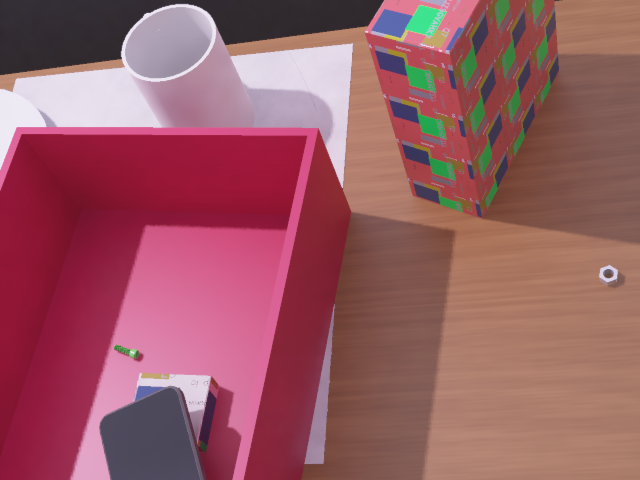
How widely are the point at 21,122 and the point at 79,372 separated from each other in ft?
0.928

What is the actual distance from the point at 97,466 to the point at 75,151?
0.257 metres

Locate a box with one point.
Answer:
(462, 89)

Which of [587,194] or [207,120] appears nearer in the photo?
[587,194]

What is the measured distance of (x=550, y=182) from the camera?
0.857 meters

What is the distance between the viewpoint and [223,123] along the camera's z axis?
3.022ft

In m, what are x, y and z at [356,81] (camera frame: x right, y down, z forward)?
(0.033, -0.145, 0.960)

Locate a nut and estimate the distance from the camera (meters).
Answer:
[608,280], 0.794 meters

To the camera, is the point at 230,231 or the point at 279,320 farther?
the point at 230,231

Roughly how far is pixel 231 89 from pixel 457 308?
0.906ft

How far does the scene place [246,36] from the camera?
1.306 metres

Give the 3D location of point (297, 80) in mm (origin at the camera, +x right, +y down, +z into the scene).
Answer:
(-21, -149, 976)

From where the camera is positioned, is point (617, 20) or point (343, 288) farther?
point (617, 20)

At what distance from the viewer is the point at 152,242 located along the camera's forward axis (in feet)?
3.007

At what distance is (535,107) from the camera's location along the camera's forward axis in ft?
2.902

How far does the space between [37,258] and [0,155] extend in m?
0.173

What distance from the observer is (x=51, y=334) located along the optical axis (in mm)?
892

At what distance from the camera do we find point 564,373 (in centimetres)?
77.2

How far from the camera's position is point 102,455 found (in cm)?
82.2
